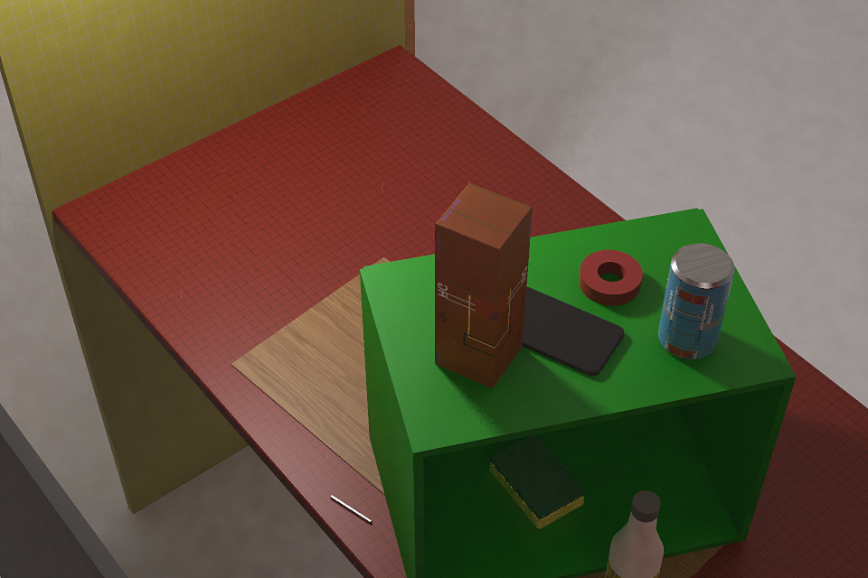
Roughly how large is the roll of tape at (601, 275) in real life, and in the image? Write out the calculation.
True size ≈ 7.0 cm
Edges: (579, 272), (640, 282)
Size in the image = √((640 - 579)² + (282 - 272)²) = 62 px
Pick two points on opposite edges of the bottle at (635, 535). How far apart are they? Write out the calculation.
True size ≈ 4.7 cm
Edges: (618, 532), (660, 540)
Size in the image = √((660 - 618)² + (540 - 532)²) = 43 px
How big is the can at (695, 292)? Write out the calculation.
True size ≈ 13.1 cm
Edges: (681, 358), (707, 245)
Size in the image = √((707 - 681)² + (358 - 245)²) = 116 px
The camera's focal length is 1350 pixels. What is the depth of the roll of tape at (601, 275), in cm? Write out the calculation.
Distance = focal length · true size / size in the image = 1350 · 7.0 / 62 = 152.4 cm
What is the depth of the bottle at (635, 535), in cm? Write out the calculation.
Distance = focal length · true size / size in the image = 1350 · 4.7 / 43 = 147.6 cm
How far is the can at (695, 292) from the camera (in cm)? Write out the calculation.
Distance = focal length · true size / size in the image = 1350 · 13.1 / 116 = 152.5 cm
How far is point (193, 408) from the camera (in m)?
2.648
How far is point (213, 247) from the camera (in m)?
2.062
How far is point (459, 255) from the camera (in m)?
1.332
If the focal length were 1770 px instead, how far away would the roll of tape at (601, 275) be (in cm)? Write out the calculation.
Distance = focal length · true size / size in the image = 1770 · 7.0 / 62 = 199.8 cm
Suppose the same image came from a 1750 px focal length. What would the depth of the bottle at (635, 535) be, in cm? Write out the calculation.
Distance = focal length · true size / size in the image = 1750 · 4.7 / 43 = 191.3 cm
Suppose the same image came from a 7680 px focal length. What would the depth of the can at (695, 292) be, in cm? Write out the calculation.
Distance = focal length · true size / size in the image = 7680 · 13.1 / 116 = 867.3 cm
